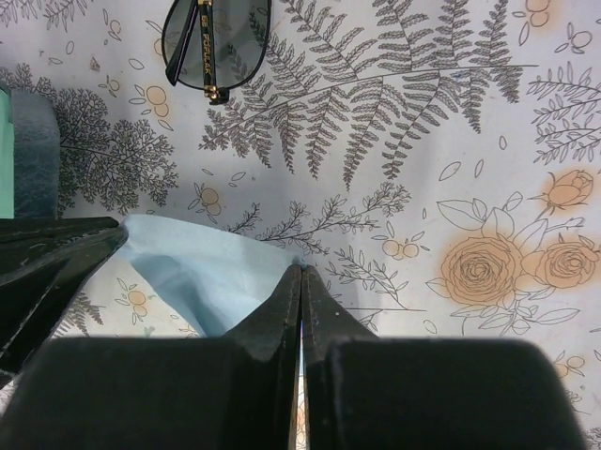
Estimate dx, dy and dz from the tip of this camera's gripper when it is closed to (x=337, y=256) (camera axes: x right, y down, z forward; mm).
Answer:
(20, -4, 58)

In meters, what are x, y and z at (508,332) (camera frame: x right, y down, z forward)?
(0.114, 0.058, 0.204)

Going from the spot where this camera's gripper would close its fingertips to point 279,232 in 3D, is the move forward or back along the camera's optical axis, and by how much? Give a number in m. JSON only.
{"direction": "forward", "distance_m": 0.059}

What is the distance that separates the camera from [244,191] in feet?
0.67

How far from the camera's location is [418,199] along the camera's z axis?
0.19 metres

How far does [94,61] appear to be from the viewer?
0.19m

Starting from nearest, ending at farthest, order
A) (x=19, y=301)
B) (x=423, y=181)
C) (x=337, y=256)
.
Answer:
1. (x=19, y=301)
2. (x=423, y=181)
3. (x=337, y=256)

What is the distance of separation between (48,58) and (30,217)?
9.2 centimetres

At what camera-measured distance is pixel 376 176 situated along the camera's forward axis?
188 millimetres

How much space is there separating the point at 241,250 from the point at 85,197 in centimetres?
11.4

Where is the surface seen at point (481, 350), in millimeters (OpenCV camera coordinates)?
(16, 11, 32)

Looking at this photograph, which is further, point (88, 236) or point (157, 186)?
point (157, 186)

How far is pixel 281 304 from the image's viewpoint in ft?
0.33

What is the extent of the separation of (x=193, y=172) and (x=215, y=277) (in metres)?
0.06

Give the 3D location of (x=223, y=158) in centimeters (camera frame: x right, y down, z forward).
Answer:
(-4.4, -3.8, 20.0)

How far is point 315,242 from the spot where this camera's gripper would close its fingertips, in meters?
0.06

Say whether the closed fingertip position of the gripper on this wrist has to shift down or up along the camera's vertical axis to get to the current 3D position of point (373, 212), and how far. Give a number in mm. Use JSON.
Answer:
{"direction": "up", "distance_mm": 28}

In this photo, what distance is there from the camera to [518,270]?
0.19 m

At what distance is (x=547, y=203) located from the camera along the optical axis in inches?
6.95

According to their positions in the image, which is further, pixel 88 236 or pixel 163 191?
pixel 163 191

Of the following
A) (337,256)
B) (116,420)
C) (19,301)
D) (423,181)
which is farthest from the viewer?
(337,256)

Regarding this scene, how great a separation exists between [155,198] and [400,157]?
0.461 ft

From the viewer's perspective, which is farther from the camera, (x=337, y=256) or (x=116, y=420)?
(x=337, y=256)

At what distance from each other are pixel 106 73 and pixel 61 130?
47mm

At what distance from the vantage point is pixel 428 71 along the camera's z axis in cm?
16.6

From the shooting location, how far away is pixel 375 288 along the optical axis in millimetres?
210
